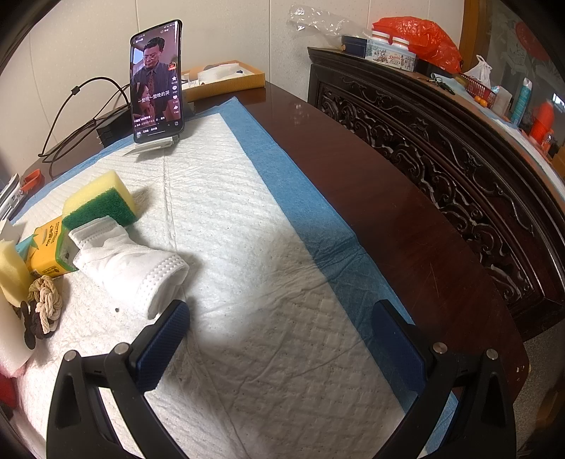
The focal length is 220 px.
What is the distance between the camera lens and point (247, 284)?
0.123m

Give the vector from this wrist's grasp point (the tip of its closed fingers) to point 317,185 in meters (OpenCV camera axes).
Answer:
(0.030, -0.080, 0.044)

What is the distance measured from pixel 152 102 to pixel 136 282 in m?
0.225

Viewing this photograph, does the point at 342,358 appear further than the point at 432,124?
No

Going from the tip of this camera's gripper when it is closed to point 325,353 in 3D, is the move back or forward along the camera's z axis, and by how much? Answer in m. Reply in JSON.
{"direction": "back", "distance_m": 0.030}

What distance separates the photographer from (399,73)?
0.310 metres

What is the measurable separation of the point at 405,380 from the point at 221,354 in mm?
89

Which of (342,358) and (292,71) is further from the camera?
(292,71)

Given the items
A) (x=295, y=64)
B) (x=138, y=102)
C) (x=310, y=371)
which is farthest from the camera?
(x=295, y=64)

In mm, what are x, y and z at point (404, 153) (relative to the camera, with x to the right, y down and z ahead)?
(287, -196, 414)

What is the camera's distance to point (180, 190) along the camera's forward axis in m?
0.172

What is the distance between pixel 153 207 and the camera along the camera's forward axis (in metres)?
0.160

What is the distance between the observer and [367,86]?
415 millimetres

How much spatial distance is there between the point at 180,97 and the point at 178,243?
18.0cm

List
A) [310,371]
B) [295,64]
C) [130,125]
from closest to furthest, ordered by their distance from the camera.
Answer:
1. [310,371]
2. [130,125]
3. [295,64]

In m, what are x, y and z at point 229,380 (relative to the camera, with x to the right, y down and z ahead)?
(-0.025, 0.071, 0.090)

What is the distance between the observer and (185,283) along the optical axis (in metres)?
0.122

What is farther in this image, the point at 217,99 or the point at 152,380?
the point at 217,99

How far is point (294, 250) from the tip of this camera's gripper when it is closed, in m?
0.031

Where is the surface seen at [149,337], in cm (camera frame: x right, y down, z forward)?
(-5.3, 4.0, 7.1)

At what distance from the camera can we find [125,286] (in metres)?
0.088

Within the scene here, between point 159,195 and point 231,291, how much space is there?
0.116 m

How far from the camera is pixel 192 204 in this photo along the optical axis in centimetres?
16.1

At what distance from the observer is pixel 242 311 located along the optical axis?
0.113 meters

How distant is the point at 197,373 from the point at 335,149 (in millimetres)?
223

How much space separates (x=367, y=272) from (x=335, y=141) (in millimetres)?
159

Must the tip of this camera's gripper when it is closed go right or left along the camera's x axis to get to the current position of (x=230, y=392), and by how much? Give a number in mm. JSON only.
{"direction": "left", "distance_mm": 26}
